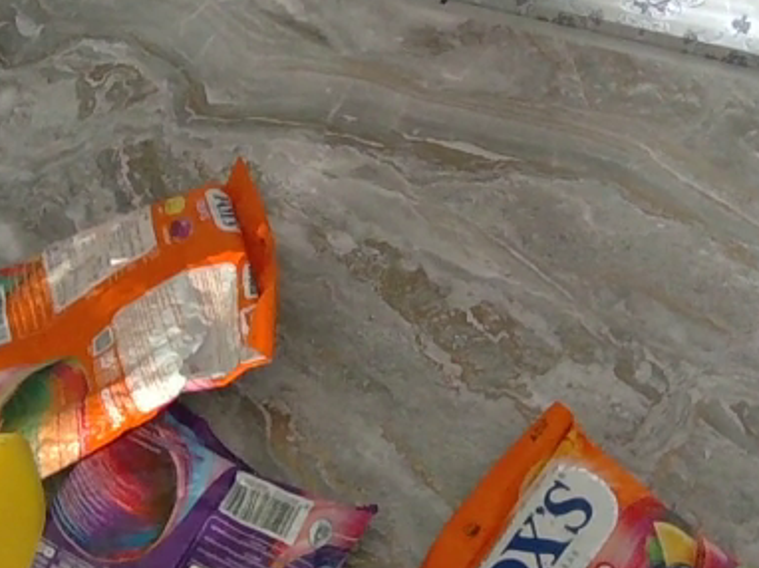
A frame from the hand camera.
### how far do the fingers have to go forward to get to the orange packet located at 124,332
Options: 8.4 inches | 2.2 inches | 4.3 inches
8.4 inches

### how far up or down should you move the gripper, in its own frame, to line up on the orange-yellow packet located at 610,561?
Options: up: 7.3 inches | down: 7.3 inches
down: 7.3 inches

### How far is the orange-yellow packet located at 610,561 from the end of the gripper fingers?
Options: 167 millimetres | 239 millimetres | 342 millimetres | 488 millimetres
239 millimetres

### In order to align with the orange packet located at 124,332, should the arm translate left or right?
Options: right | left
left

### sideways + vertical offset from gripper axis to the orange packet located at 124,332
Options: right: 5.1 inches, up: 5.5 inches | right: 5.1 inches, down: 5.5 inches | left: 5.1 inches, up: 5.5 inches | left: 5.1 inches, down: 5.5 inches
left: 5.1 inches, down: 5.5 inches

